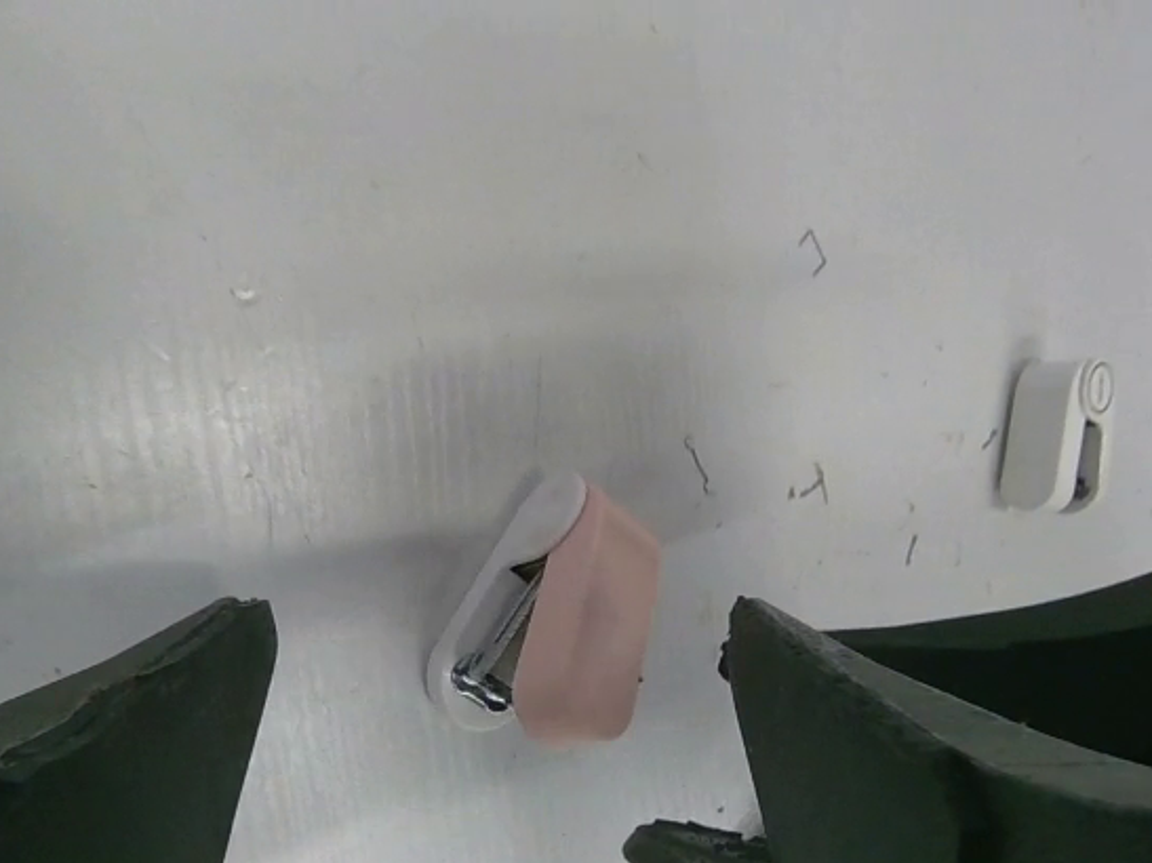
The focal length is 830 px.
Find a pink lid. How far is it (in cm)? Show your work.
Pixel: (580, 668)
Edges: (562, 741), (616, 507)
Size in pixels = √((616 − 562)² + (741 − 507)²) = 240 px
Physical size ≈ 5.5 cm
Depth = focal length × physical size ÷ size in pixels = 830 × 5.5 ÷ 240 = 19.0 cm
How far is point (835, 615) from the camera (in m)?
0.29
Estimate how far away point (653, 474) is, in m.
0.24
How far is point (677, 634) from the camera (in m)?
0.25
